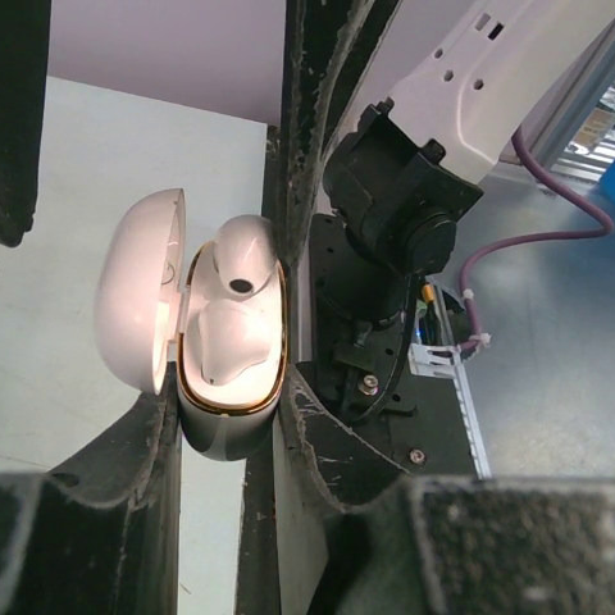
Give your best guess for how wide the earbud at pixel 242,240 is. 13 mm
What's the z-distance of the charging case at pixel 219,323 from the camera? 111 mm
